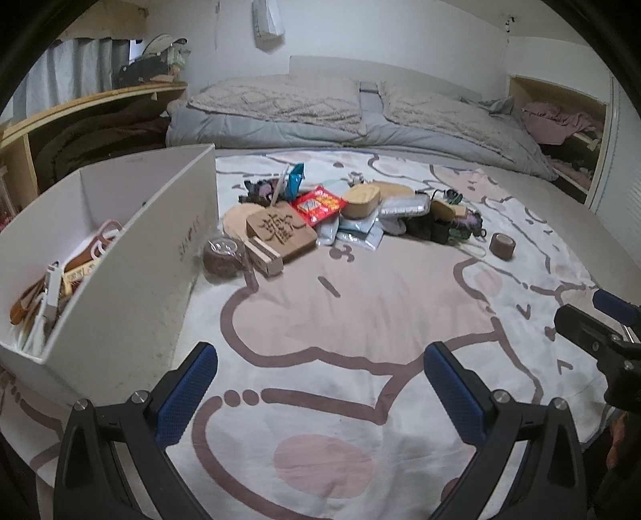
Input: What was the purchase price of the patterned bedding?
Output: Cannot be determined from the photo.
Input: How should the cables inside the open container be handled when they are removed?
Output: Lift gently, avoiding tangles.
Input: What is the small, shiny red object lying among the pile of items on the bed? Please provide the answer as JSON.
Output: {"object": "packet"}
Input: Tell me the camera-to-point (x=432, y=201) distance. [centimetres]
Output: 32.5 cm.
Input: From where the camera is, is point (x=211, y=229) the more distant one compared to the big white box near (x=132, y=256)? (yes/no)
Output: Yes.
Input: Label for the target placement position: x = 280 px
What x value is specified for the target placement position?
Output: The specified x value is 280 px.
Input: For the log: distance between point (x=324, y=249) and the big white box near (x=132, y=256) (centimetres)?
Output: 21.5 cm.
